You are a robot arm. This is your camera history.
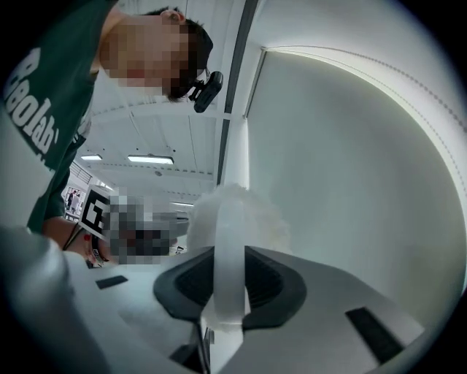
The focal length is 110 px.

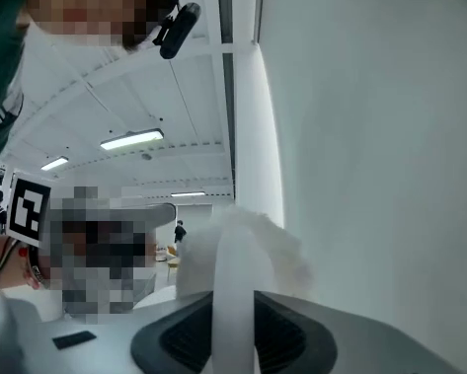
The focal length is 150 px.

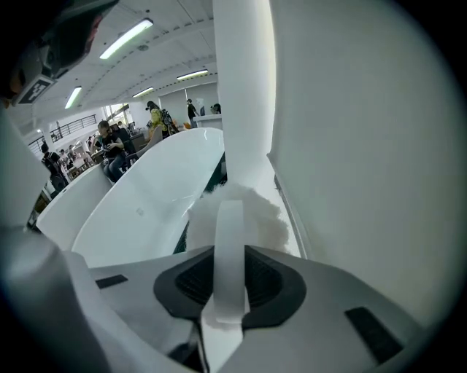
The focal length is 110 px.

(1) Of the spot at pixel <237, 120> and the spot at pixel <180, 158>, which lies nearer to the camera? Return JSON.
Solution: {"value": "spot at pixel <237, 120>"}
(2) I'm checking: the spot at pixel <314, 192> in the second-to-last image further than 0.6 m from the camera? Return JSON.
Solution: {"value": false}
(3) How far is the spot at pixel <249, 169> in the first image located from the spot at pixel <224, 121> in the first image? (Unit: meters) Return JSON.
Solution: {"value_m": 1.21}
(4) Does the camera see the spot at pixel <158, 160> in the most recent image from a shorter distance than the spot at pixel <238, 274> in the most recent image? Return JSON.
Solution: {"value": false}
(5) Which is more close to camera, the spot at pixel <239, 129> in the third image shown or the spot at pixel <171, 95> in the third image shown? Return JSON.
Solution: {"value": "spot at pixel <239, 129> in the third image shown"}
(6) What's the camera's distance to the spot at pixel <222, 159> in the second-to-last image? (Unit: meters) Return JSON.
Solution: {"value_m": 3.51}
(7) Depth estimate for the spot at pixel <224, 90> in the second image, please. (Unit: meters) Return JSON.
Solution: {"value_m": 1.61}
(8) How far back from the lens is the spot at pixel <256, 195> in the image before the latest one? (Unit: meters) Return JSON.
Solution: {"value_m": 0.58}
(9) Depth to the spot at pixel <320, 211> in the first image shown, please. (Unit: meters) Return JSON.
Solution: {"value_m": 0.18}
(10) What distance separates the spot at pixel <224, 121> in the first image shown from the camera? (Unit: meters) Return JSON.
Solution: {"value_m": 1.56}
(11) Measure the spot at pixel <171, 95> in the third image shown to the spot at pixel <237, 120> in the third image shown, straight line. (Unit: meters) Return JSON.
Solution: {"value_m": 6.90}
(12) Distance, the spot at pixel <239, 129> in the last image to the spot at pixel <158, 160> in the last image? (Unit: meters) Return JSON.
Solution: {"value_m": 0.73}
